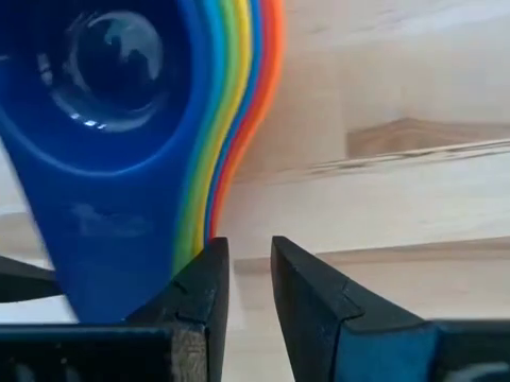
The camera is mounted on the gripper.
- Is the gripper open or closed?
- Slightly open
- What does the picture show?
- A robot gripper's dark fingers are near a stack of colorful, nested items with a dark blue one on top, on a light wooden surface.
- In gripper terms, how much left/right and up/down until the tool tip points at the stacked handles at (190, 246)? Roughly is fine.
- Left: 2 cm; up: 1 cm.
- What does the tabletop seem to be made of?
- Light wood
